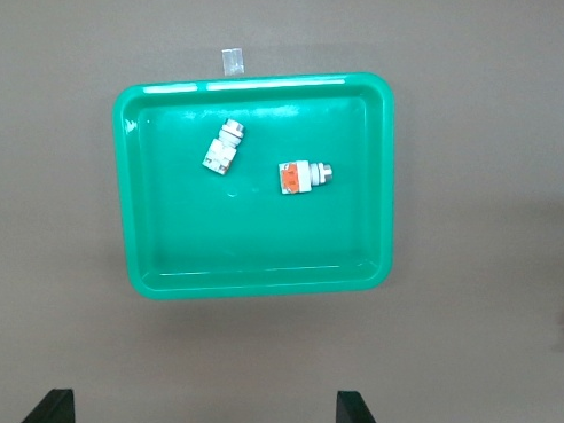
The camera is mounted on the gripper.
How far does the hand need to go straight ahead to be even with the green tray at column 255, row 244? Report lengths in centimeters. 41.3 centimeters
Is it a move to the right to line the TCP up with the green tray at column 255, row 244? yes
